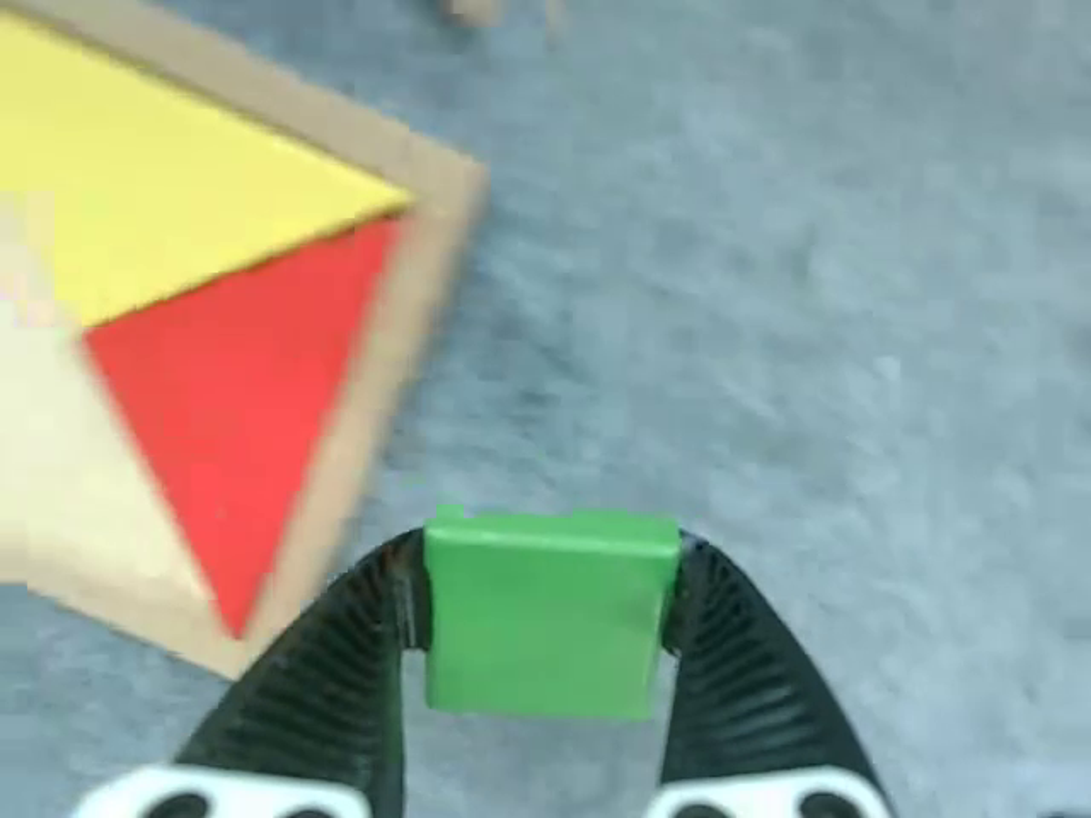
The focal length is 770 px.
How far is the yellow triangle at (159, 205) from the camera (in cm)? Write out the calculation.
Physical size ≈ 4.6 cm
Opposite edges: (108, 319), (207, 100)
Apparent size = sqrt((207 - 108)^2 + (319 - 100)^2) = 240 px
Depth = focal length * physical size / apparent size = 770 * 4.6 / 240 = 14.8 cm
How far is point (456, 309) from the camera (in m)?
0.155
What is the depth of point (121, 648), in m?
0.176
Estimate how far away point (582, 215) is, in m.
0.150
